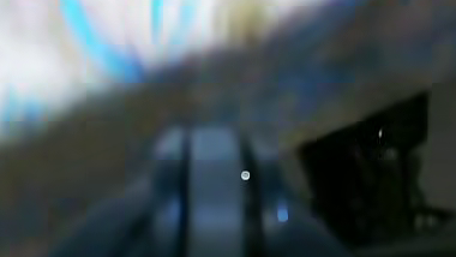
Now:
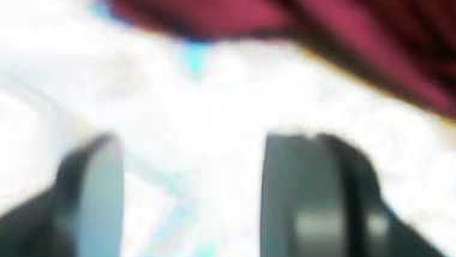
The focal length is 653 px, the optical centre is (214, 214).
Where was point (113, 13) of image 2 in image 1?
out of view
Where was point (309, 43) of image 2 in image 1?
out of view
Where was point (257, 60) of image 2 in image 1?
out of view
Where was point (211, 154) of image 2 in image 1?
out of view
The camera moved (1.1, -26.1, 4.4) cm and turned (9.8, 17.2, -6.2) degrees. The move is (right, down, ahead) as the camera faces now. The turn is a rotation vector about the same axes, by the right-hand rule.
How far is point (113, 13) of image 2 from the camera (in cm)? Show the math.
Match in image 1: out of view, so can't triangulate
Depth ~ 20.6 cm
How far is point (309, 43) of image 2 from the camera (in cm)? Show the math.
Match in image 1: out of view, so can't triangulate
Depth ~ 22.2 cm
